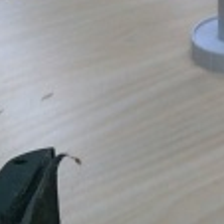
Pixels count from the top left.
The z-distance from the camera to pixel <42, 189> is 8.9 centimetres.
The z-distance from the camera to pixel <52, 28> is 37.5 centimetres.
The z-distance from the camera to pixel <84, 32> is 36.1 centimetres.
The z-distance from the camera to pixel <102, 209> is 21.1 centimetres.
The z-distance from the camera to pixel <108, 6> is 39.6 centimetres.
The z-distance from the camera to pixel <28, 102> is 29.3 centimetres.
